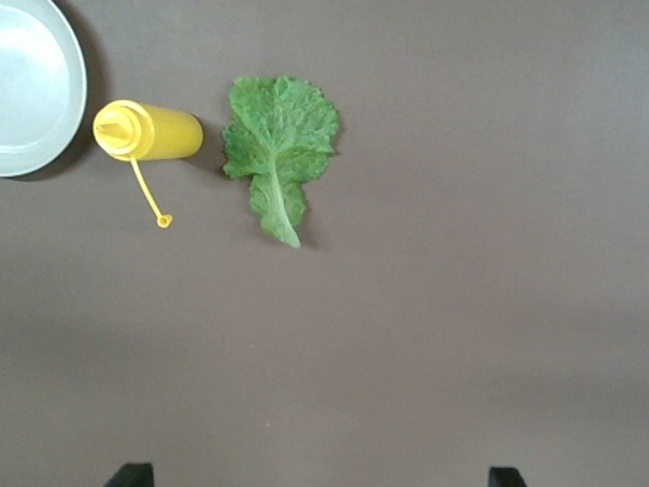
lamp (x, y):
Not in frame.
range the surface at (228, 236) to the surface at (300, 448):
26.0 centimeters.
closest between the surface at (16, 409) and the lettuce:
The lettuce.
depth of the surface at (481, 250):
59.6 centimeters.
